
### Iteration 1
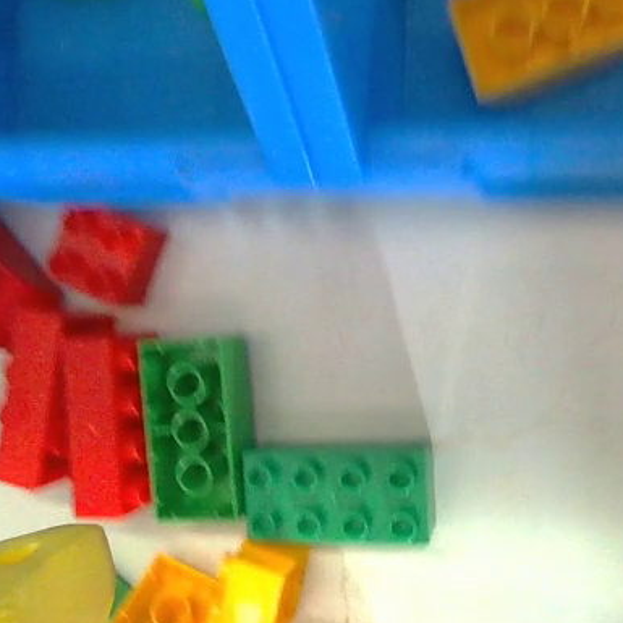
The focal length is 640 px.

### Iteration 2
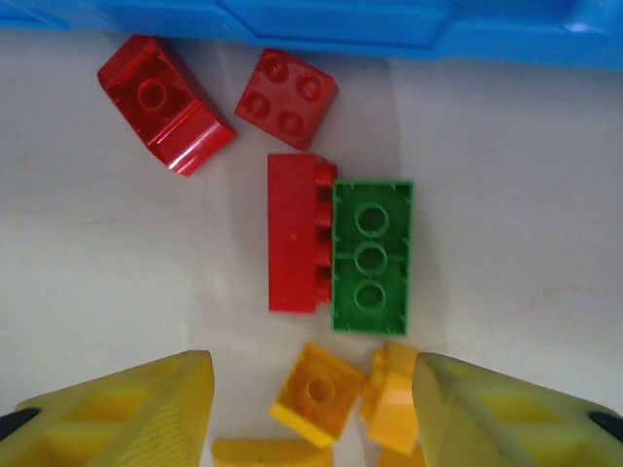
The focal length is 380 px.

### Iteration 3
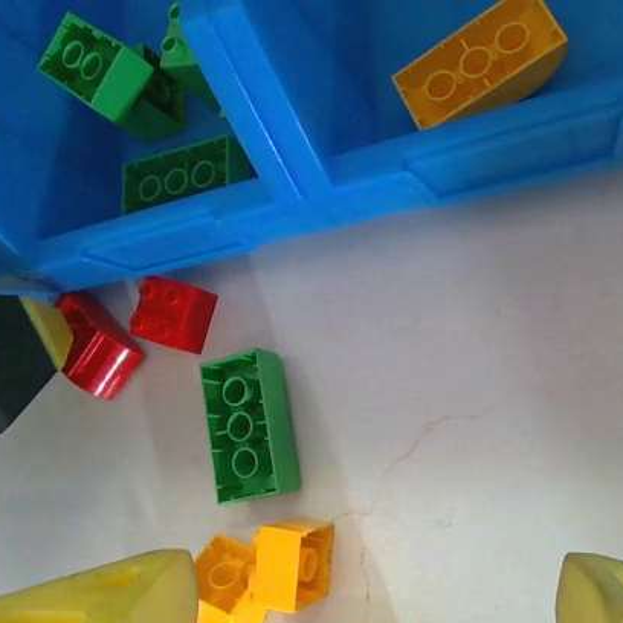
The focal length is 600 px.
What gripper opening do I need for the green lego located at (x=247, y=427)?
Looks like 37 mm.

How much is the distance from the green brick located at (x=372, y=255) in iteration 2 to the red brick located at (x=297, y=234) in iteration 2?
32 mm or so.

